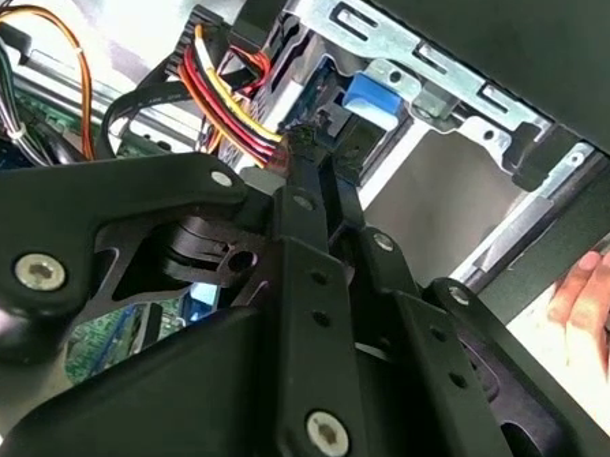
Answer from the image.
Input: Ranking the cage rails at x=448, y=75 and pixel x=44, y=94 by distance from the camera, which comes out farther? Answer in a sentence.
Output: That would be pixel x=44, y=94.
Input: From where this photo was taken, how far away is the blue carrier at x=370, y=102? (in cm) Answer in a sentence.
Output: It's roughly 15.5 centimeters from the lens.
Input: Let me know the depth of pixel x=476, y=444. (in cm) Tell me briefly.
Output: Approximately 7.5 centimeters.
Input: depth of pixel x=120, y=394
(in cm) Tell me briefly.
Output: 6.4 centimeters or so.
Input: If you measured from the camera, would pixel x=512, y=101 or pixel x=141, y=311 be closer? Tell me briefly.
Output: Closer: pixel x=512, y=101
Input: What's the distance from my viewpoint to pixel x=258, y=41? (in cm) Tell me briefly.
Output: Close to 13.4 centimeters.
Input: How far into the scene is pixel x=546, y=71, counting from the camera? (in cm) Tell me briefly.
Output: Depth: 14.2 centimeters.
